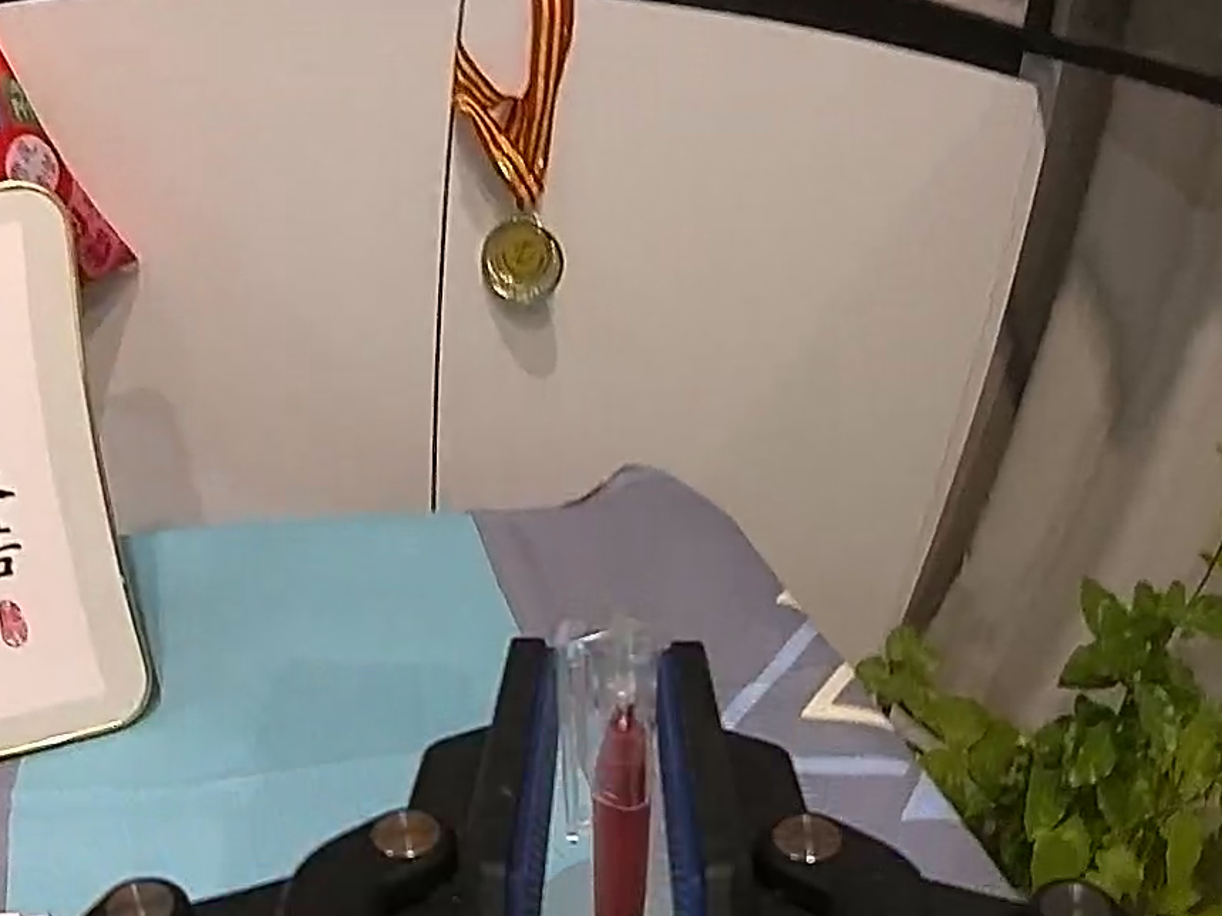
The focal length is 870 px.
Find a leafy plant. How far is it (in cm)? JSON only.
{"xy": [1170, 794], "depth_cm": 51.8}
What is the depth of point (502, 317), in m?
0.65
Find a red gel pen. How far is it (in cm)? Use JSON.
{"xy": [616, 794], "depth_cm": 11.1}
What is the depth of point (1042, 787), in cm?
49.2
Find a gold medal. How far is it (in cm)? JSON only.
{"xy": [522, 261], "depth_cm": 61.9}
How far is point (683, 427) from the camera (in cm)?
75.1
